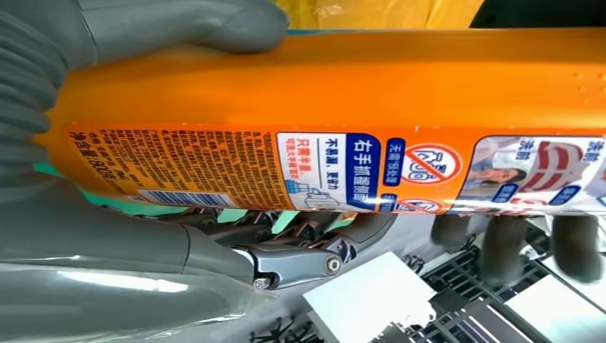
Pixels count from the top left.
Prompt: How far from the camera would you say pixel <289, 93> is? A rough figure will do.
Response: 0.09 m.

